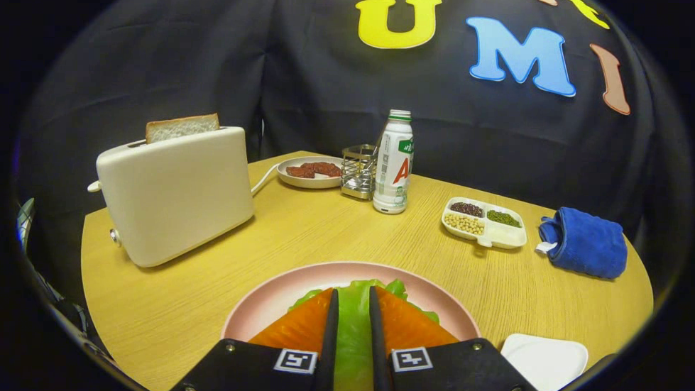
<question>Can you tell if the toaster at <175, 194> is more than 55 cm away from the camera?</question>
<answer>No</answer>
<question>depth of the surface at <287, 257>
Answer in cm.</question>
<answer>28.6 cm</answer>
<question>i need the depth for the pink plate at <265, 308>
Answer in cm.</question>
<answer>18.0 cm</answer>
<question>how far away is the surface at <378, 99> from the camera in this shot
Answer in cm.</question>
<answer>71.4 cm</answer>
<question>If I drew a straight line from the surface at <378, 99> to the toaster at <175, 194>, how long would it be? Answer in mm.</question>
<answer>685 mm</answer>
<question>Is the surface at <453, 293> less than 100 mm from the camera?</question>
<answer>No</answer>
